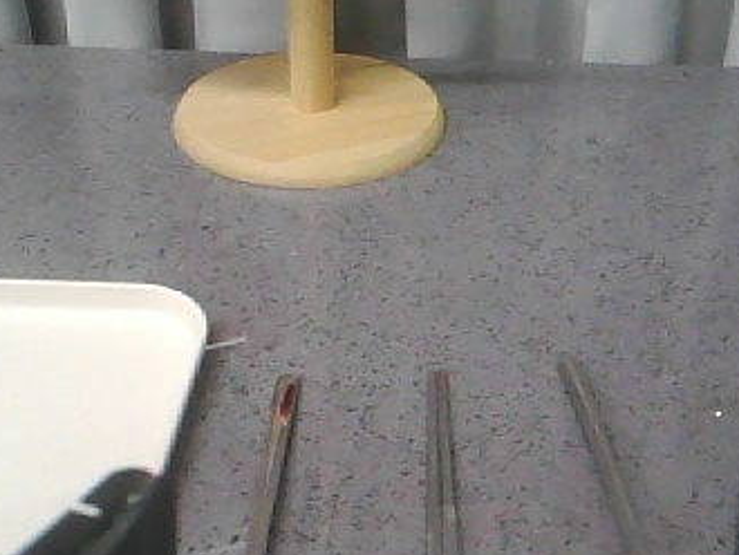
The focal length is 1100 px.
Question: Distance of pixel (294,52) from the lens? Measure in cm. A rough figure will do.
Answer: ~59 cm

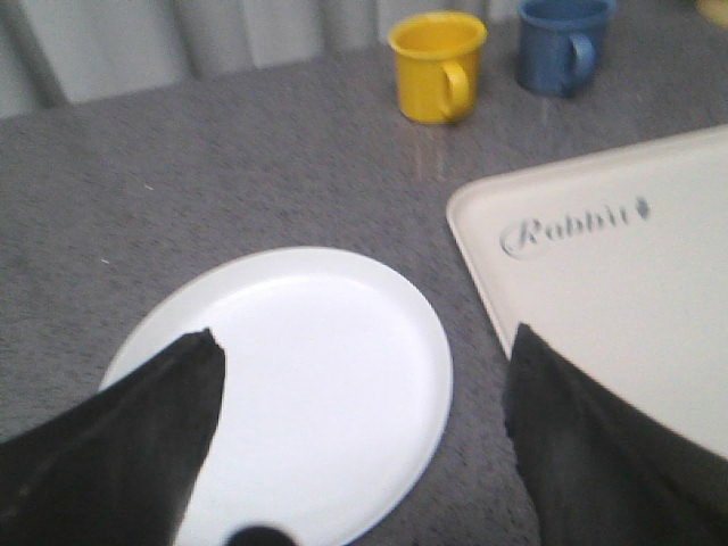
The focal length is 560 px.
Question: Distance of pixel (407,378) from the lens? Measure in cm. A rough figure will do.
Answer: ~30 cm

